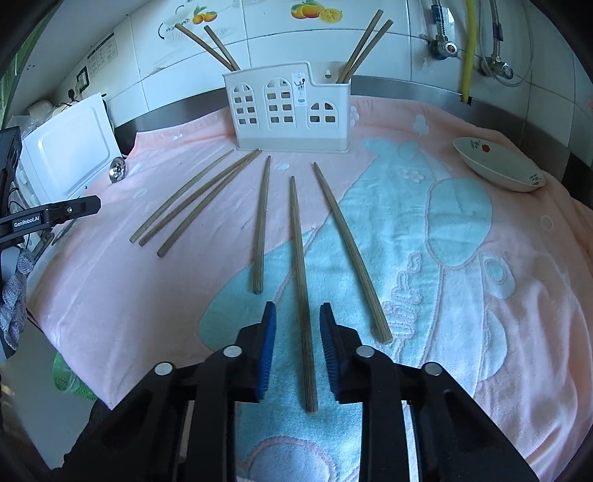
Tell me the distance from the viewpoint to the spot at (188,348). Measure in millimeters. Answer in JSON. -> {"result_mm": 124}
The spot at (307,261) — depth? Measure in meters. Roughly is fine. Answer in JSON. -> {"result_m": 0.17}
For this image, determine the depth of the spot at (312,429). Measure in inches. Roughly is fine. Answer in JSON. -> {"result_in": 3}
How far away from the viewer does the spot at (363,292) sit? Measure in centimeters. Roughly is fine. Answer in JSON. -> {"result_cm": 15}
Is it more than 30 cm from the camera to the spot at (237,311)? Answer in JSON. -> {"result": false}
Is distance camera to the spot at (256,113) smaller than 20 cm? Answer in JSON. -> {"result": false}
